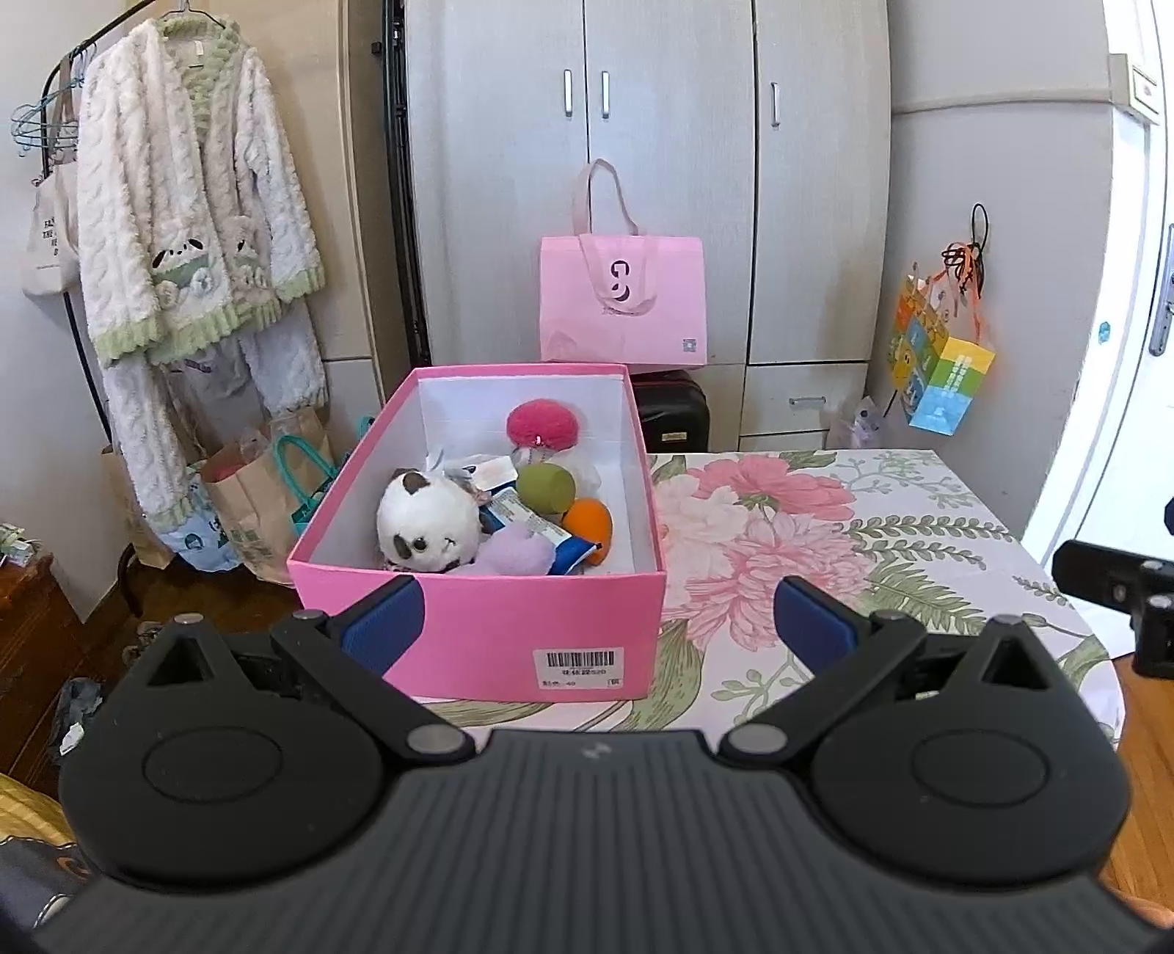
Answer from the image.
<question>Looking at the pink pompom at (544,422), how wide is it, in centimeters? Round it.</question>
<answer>roughly 6 centimeters</answer>
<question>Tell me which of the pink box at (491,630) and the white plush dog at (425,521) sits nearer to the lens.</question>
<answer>the pink box</answer>
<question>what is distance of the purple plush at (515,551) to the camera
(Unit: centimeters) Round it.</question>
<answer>roughly 36 centimeters</answer>
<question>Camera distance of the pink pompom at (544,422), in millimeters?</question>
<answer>roughly 483 millimeters</answer>
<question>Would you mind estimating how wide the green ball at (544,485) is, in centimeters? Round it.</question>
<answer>roughly 5 centimeters</answer>
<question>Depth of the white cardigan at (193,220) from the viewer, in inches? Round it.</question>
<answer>roughly 27 inches</answer>
